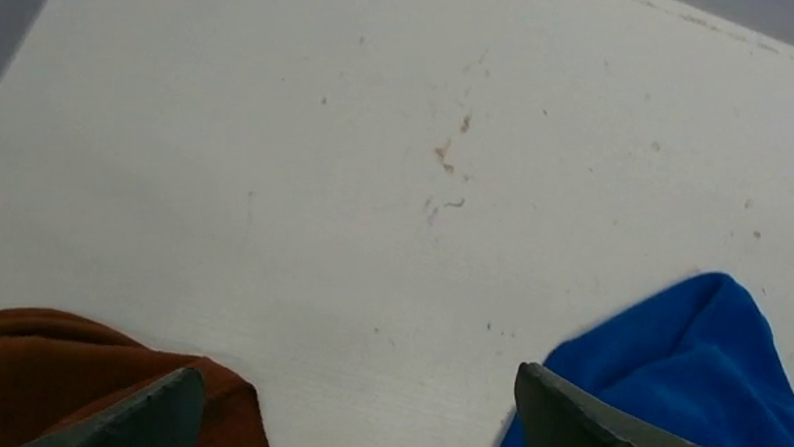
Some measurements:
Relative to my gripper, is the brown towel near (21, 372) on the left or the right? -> Left
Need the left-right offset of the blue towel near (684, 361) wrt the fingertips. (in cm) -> 19.9 cm to the right
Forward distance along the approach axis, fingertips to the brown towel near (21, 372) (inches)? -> 2.6 in
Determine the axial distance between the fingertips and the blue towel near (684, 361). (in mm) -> 112 mm
